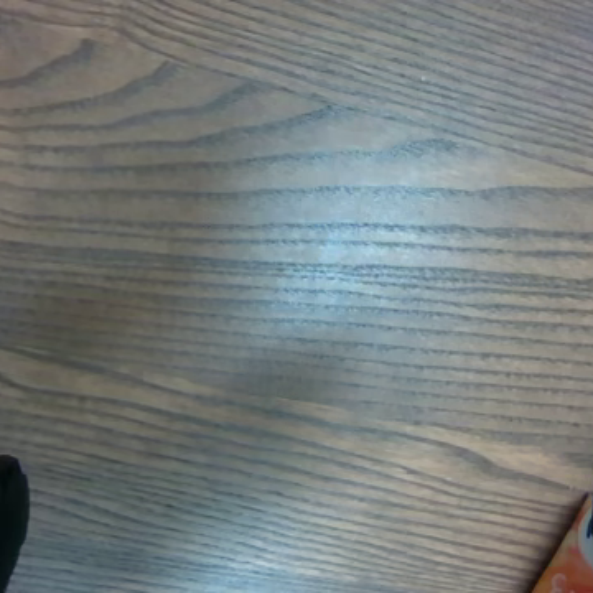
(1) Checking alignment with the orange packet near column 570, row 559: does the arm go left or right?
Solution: right
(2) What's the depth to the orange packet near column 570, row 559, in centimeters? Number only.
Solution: 23.0
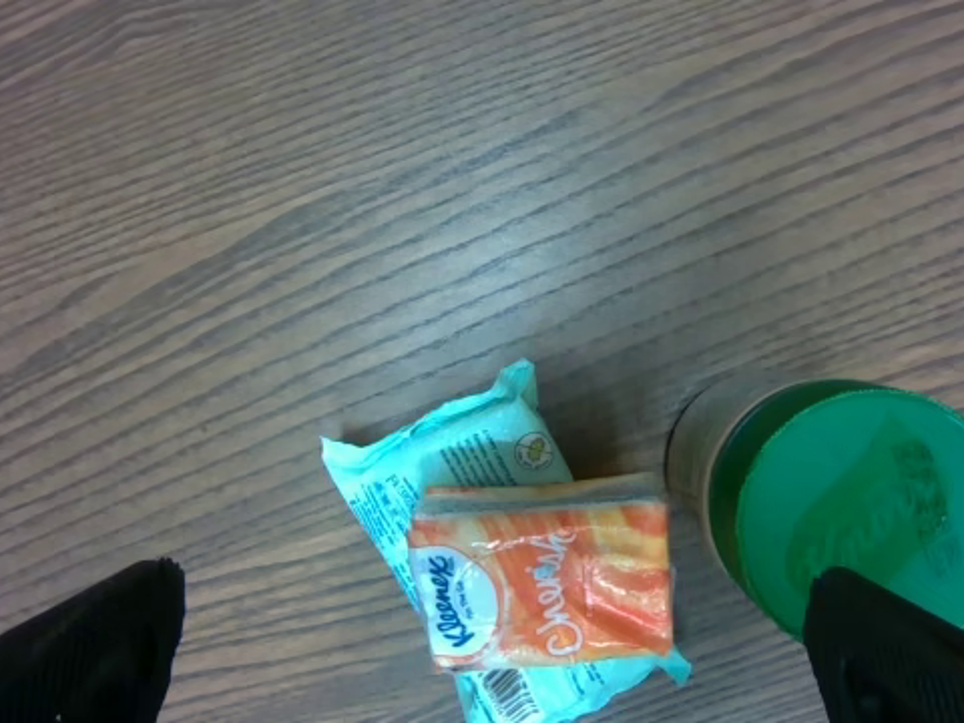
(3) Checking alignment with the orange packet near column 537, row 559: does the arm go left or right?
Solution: right
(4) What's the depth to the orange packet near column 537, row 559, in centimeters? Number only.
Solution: 17.6
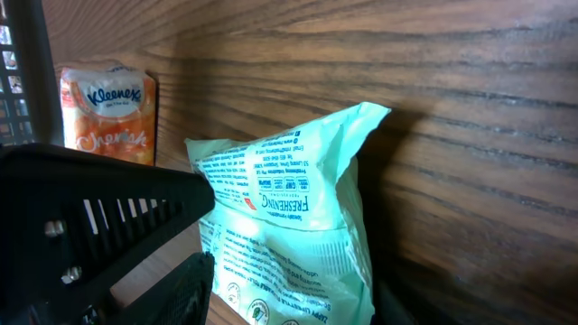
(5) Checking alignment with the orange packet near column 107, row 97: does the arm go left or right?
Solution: left
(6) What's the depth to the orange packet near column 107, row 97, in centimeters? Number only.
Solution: 18.2
